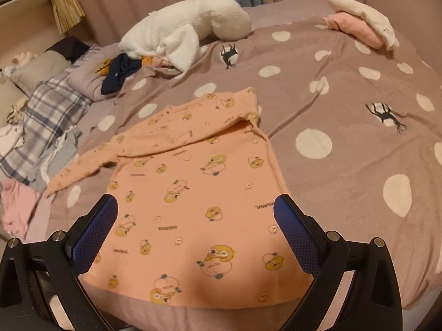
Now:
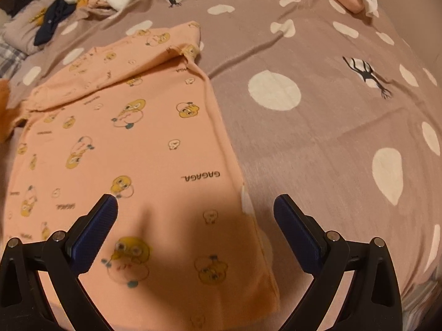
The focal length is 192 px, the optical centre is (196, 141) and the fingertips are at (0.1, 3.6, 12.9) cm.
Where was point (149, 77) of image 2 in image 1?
[224, 137]
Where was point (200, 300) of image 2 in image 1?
[265, 282]
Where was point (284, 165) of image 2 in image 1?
[319, 194]
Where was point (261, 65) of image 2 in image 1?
[304, 124]
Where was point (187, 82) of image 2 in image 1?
[254, 142]
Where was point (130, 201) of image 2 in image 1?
[220, 222]
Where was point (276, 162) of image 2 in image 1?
[314, 193]
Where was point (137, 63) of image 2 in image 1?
[213, 126]
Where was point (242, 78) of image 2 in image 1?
[291, 136]
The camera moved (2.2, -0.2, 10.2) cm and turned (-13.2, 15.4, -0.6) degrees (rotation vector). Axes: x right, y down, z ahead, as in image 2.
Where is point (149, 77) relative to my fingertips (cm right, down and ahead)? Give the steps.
Same point in image 1: (224, 137)
Lens distortion: too large to triangulate
Estimated depth: about 24.7 cm
Right of the camera: about -6.5 cm
Down from the camera: about -8.8 cm
Offset = (right, down, depth) - fingertips = (-6.5, -8.8, 24.7) - (0.1, 3.6, 12.9) = (-6.6, -12.4, 11.8) cm
Would the fingertips close on that exact spot? no
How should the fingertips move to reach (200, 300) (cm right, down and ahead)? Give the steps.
Same point in image 1: (265, 282)
Lens distortion: large, but it has little effect on this depth
With the camera's turn undone = (265, 282) rotated by (13.2, -15.4, 0.6) degrees = (205, 218)
Parallax in y = 218 - 300 = -82 px
Pixels from centre = 218 - 141 = 77 px
Depth = (focal length * move down - pixels from centre * move ahead) / parallax = (192 * (-0.2) - 77 * 10.2) / (-82) = (-38.4 - 785.4) / (-82) = -823.8 / (-82) = 10.0 cm
Right of the camera: about 0.3 cm
Down from the camera: about 11.2 cm
Offset = (right, down, depth) - fingertips = (0.3, 11.2, 10.0) - (0.1, 3.6, 12.9) = (0.2, 7.6, -2.9) cm
Would the fingertips close on that exact spot? no
